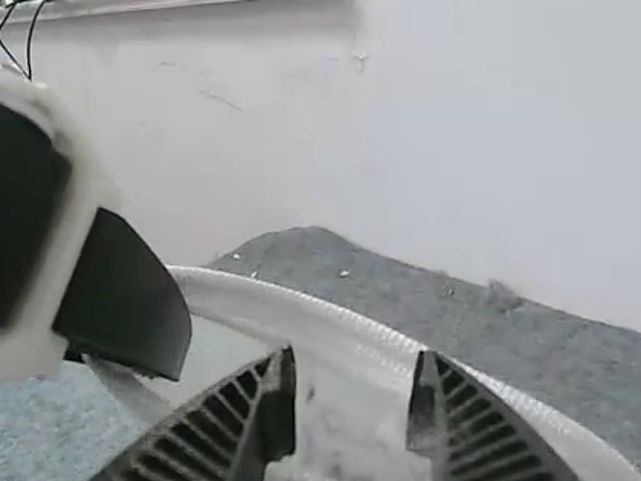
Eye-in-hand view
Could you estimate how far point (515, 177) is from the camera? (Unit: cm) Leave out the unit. 52.4
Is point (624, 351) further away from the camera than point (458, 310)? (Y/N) N
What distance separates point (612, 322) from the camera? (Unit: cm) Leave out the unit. 50.2
